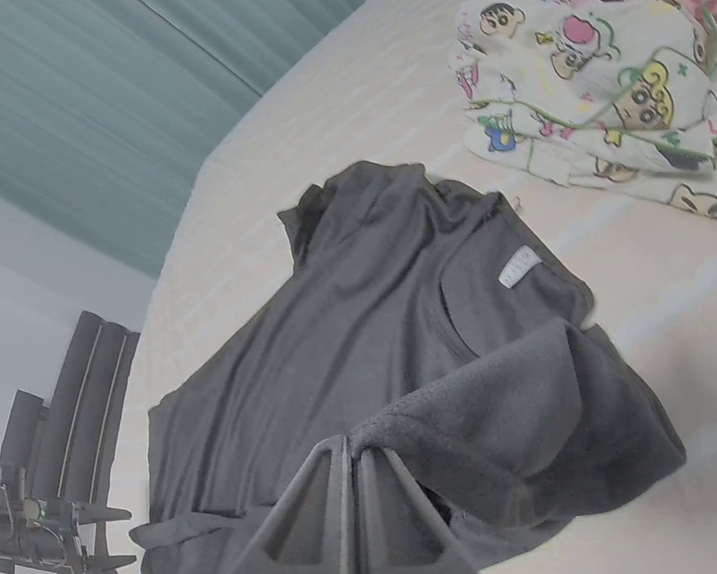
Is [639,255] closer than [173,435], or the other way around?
[639,255]

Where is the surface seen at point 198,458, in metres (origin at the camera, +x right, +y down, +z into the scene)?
(-0.194, 0.213, 0.345)

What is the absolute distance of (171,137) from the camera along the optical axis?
4.920 feet

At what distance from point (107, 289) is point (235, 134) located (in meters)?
1.729

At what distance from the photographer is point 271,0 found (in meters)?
1.065

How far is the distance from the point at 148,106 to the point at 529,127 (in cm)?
184.4

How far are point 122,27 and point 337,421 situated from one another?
1837 mm

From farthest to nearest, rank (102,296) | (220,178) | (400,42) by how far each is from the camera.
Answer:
(102,296) > (220,178) > (400,42)

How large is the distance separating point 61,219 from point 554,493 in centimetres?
274.0

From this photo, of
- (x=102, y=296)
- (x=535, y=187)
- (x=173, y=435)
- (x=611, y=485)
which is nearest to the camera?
(x=611, y=485)

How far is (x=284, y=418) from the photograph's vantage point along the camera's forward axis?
0.963 ft

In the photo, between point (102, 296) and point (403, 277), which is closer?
point (403, 277)

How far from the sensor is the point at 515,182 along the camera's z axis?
0.248 meters

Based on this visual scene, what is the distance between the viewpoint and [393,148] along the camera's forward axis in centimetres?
37.9

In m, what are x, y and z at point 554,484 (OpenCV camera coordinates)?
(0.098, 0.099, 0.134)

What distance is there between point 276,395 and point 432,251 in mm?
207

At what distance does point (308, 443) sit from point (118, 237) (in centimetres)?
246.1

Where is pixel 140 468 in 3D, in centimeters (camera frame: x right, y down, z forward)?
(-38.9, 33.4, 46.9)

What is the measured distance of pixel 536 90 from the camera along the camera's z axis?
210 mm

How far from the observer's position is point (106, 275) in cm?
200.9

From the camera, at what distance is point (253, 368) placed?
0.354 meters

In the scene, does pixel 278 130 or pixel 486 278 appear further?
pixel 278 130

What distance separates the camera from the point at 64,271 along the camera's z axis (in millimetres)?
1737
